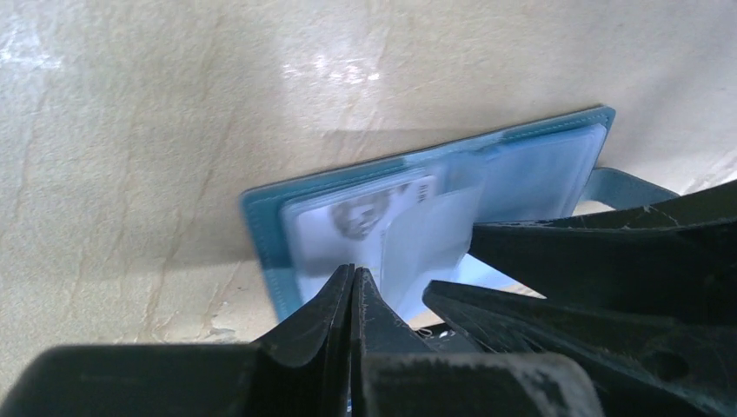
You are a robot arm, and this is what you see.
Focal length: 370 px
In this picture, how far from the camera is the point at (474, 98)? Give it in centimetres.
Its depth is about 13.2 centimetres.
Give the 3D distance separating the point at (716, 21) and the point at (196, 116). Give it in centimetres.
Somewhere around 20.6 centimetres.
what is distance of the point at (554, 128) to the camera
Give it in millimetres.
The camera is 155 millimetres from the point at (554, 128).
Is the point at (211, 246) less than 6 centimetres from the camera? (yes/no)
No.
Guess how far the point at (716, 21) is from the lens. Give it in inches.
Close to 6.1 inches.
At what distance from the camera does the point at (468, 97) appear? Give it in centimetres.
Close to 13.1 centimetres.
